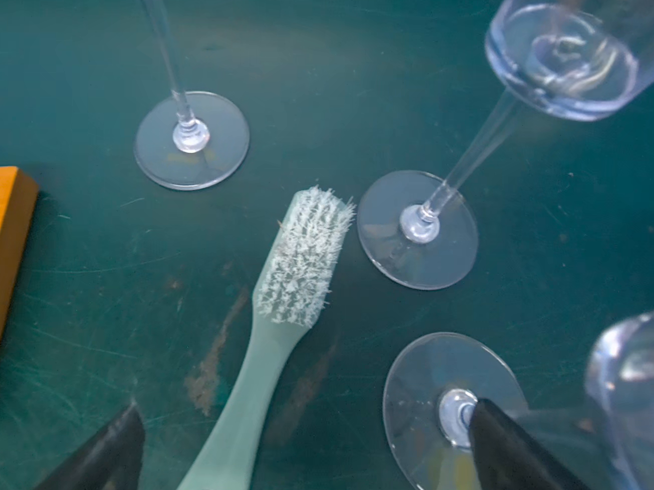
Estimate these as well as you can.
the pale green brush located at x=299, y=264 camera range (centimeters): 17.3
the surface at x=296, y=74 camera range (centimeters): 23.7
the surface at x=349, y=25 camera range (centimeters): 26.2
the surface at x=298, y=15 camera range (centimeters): 26.0
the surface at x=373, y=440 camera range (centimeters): 16.3
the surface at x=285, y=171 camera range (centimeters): 20.7
